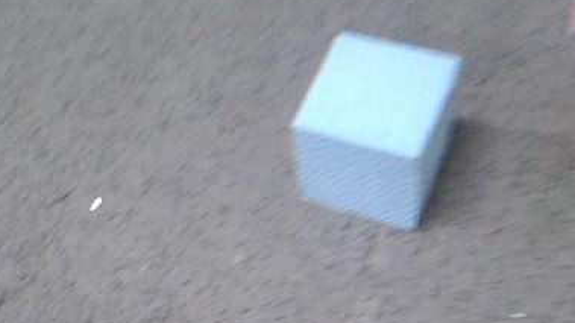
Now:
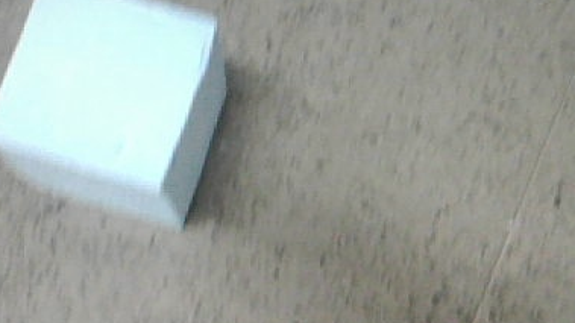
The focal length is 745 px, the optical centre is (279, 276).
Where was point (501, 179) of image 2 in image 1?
hidden
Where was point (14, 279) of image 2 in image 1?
[29, 246]
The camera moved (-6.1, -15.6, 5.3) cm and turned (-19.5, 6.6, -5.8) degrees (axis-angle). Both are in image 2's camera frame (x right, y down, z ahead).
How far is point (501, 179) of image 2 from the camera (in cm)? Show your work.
In image 1: hidden, so can't triangulate
Estimated depth ≈ 30.0 cm
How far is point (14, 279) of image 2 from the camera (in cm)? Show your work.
In image 1: (29, 246)
Lens distortion: small
Without the rotation = (29, 246) rotated by (19.5, -6.6, 5.8) degrees = (-79, -65)
Shift in y = -65 - 279 = -344 px
Pixels from centre = -65 - 276 = -341 px
Depth = (focal length * move down - pixels from centre * move ahead) / shift = (745 * (-15.6) - (-341) * 5.3) / (-344) = (-11622 - (-1807.3)) / (-344) = -9814.7 / (-344) = 28.5 cm
